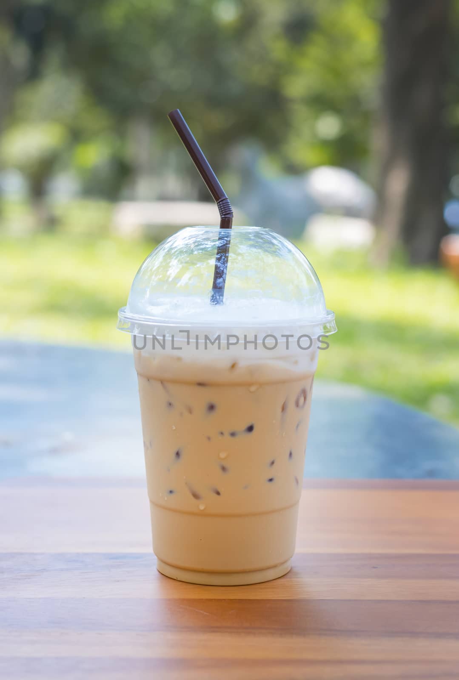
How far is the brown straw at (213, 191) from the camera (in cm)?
95.6
